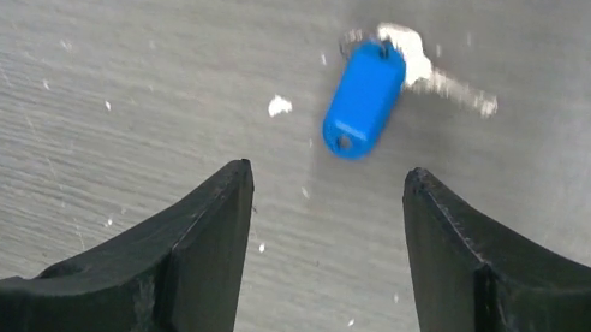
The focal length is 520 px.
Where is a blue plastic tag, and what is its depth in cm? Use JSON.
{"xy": [369, 88], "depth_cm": 19.9}
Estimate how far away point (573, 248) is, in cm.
19.4
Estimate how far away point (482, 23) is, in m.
0.19
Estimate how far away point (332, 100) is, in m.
0.21
